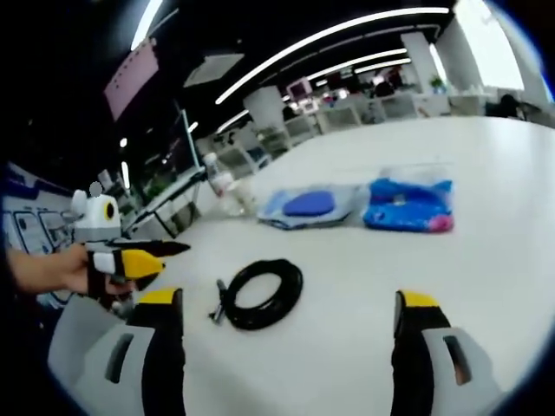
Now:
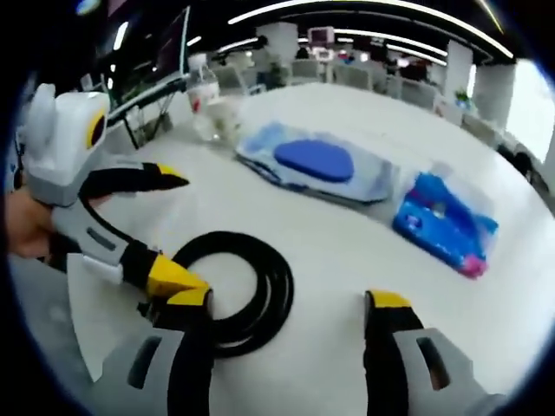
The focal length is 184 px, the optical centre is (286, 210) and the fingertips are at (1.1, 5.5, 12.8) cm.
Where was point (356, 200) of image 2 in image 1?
[335, 220]
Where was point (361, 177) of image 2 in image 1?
[339, 204]
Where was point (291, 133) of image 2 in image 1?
[292, 192]
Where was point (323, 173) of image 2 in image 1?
[315, 212]
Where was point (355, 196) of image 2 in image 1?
[334, 218]
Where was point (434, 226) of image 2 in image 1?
[397, 212]
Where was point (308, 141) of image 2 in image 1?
[303, 195]
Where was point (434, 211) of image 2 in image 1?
[395, 202]
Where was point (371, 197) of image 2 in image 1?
[344, 214]
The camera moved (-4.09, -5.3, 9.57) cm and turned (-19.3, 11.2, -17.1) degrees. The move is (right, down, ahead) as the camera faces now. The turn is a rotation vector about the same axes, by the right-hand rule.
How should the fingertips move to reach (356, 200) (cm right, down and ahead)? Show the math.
Match in image 1: (335, 220)
Lens distortion: small
Corrected for the turn = (335, 220) rotated by (19.3, -11.2, 17.1) degrees = (303, 167)
Disparity in x = 303 - 356 = -53 px
Pixels from centre = 303 - 286 = 17 px
Depth = (focal length * move right - pixels from centre * move ahead) / disparity = (184 * (-4.09) - 17 * 9.57) / (-53) = (-752.56 - 162.69) / (-53) = -915.25 / (-53) = 17.3 cm
Right of the camera ≈ 7.0 cm
Down from the camera ≈ -1.0 cm
Offset = (right, down, depth) - fingertips = (7.0, -1.0, 17.3) - (1.1, 5.5, 12.8) = (5.9, -6.5, 4.5) cm
Is that point where the fingertips would close? no
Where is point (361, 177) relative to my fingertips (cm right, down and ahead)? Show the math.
Match in image 1: (339, 204)
Lens distortion: small
Corrected for the turn = (339, 204) rotated by (19.3, -11.2, 17.1) degrees = (313, 152)
Disparity in x = 313 - 361 = -48 px
Pixels from centre = 313 - 286 = 27 px
Depth = (focal length * move right - pixels from centre * move ahead) / disparity = (184 * (-4.09) - 27 * 9.57) / (-48) = (-752.56 - 258.39) / (-48) = -1010.95 / (-48) = 21.1 cm
Right of the camera ≈ 9.2 cm
Down from the camera ≈ -4.1 cm
Offset = (right, down, depth) - fingertips = (9.2, -4.1, 21.1) - (1.1, 5.5, 12.8) = (8.1, -9.6, 8.3) cm
Is that point where the fingertips would close? no
